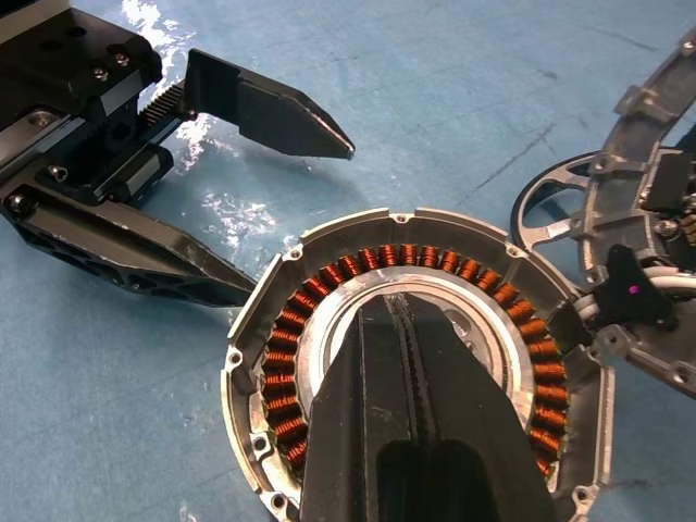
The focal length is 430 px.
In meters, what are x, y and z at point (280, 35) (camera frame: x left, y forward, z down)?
(0.038, 0.257, -0.138)

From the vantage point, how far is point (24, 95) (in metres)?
0.127

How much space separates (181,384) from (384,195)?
0.348ft

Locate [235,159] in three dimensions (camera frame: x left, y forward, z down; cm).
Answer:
(4.9, 19.5, -4.7)

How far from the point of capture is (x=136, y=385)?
0.136 m

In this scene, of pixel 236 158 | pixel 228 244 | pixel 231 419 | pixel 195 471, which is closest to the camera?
pixel 231 419

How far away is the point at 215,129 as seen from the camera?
8.12 inches

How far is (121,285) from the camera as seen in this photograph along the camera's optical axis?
0.437 ft

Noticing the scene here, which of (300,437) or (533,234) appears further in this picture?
(533,234)

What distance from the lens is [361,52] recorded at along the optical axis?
24.3cm

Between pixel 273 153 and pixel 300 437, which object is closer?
pixel 300 437

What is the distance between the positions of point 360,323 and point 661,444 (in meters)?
0.107

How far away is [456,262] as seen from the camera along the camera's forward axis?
0.130 metres

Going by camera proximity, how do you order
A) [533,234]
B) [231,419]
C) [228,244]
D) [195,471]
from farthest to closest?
1. [228,244]
2. [533,234]
3. [195,471]
4. [231,419]

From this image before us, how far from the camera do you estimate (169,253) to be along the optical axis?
0.124 m

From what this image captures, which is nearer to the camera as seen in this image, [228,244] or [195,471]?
[195,471]

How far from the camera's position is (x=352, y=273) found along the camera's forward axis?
0.420 ft

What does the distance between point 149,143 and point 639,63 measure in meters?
0.253

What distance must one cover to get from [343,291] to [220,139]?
0.389 feet

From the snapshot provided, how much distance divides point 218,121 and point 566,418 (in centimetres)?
19.0

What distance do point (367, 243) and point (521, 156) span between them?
0.102 m

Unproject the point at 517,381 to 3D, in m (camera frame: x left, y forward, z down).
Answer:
(-0.045, 0.110, 0.030)

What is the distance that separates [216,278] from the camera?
125mm
